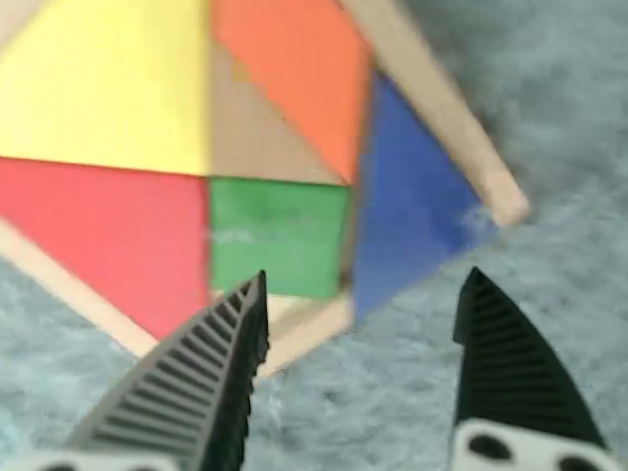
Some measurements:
- What is the true 3D distance from the spot at column 167, row 365 to the spot at column 554, row 356? A rough figure will do.
- The spot at column 167, row 365 and the spot at column 554, row 356 are 3 inches apart.
- What is the true 3D distance from the tray at column 434, row 91 to the spot at column 82, row 427? A rough figure will do.
- The tray at column 434, row 91 and the spot at column 82, row 427 are 4 inches apart.
- What is the true 3D distance from the bare brown triangle at column 260, row 125 to the spot at column 378, row 427? A rough figure will do.
- The bare brown triangle at column 260, row 125 and the spot at column 378, row 427 are 5 inches apart.
